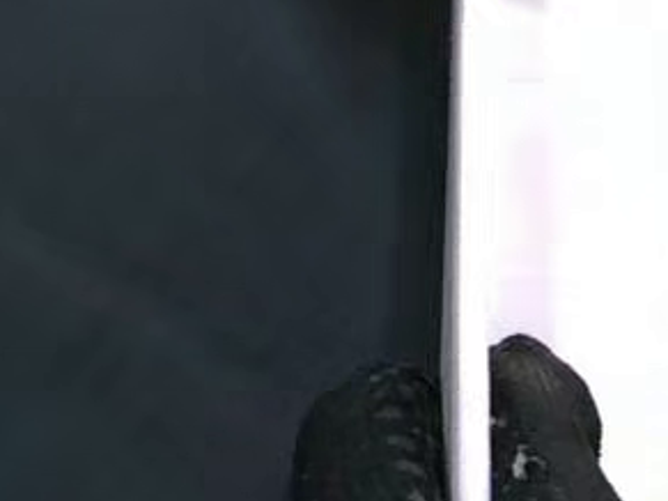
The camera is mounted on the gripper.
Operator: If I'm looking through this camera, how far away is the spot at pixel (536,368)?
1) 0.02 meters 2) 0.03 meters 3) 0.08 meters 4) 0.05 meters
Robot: 3) 0.08 meters
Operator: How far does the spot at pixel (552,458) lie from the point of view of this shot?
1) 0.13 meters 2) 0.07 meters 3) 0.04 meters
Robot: 2) 0.07 meters
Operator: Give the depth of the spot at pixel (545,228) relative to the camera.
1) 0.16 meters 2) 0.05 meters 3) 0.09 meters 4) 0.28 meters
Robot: 1) 0.16 meters
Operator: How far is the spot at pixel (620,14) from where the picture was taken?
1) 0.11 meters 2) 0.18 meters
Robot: 2) 0.18 meters
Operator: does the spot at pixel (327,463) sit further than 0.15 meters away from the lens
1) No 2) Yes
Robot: 1) No
